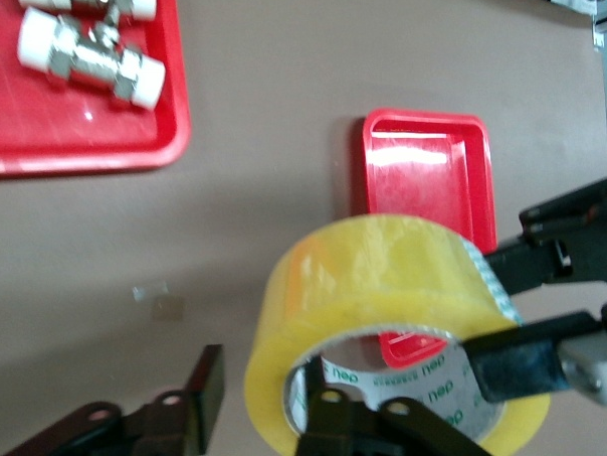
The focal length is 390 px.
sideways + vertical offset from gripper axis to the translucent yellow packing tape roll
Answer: Right 39 millimeters, then up 45 millimeters.
